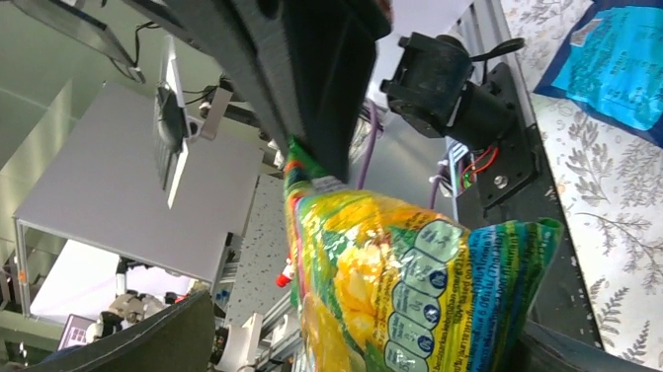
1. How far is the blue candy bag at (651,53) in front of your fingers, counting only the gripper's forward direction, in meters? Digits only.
0.218
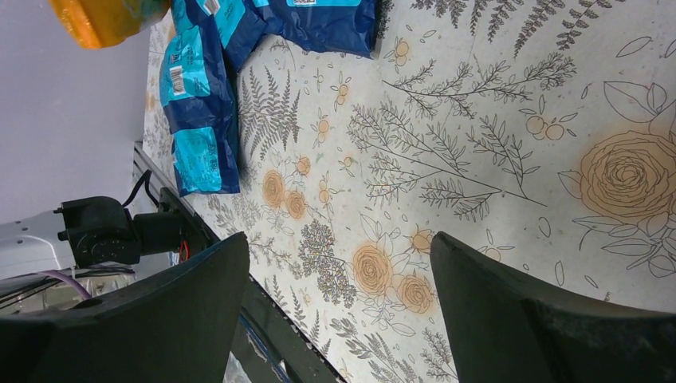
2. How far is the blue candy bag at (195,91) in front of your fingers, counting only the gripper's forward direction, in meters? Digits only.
0.258
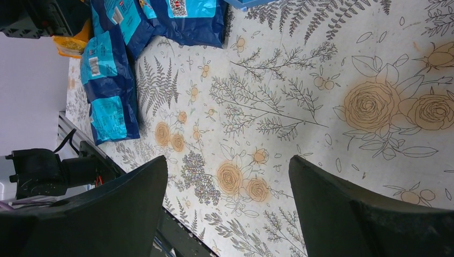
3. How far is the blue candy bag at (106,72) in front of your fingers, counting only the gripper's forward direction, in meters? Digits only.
0.249
